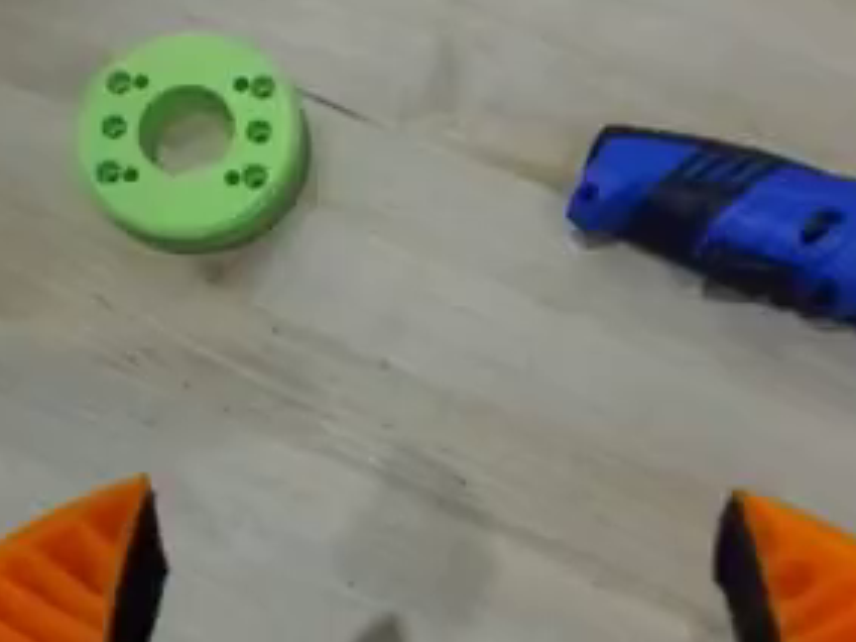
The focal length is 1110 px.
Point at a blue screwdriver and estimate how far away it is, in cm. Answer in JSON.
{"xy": [818, 240], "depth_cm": 39.7}
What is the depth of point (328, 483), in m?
0.42
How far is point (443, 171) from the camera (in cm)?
44.9
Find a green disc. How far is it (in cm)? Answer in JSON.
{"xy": [198, 210], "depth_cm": 42.7}
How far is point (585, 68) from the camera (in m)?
0.46
